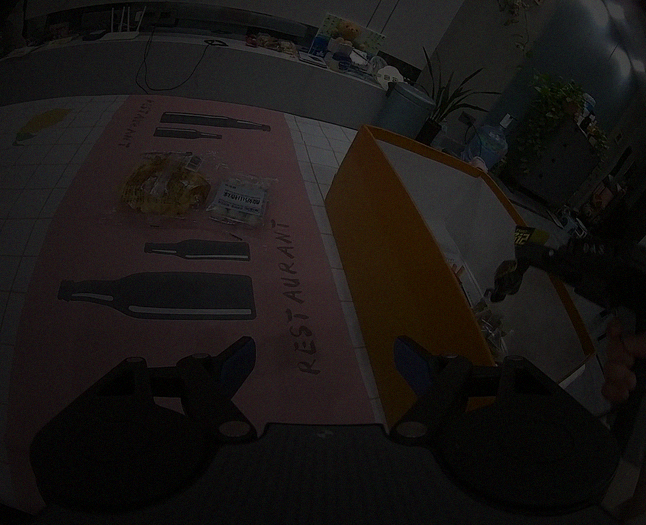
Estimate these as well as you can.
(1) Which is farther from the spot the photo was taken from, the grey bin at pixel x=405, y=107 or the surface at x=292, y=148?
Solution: grey bin at pixel x=405, y=107
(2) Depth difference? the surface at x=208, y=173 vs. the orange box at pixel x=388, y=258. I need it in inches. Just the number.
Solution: 2.7
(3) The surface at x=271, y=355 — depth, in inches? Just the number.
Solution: 8.6
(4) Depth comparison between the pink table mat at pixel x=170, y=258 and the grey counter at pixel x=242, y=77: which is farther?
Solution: grey counter
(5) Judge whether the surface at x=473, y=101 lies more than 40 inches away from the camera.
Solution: yes
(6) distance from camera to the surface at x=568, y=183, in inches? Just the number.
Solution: 89.5
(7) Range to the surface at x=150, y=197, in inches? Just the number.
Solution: 9.0
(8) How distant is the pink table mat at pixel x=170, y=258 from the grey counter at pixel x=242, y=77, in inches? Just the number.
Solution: 52.5
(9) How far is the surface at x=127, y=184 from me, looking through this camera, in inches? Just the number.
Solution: 9.1
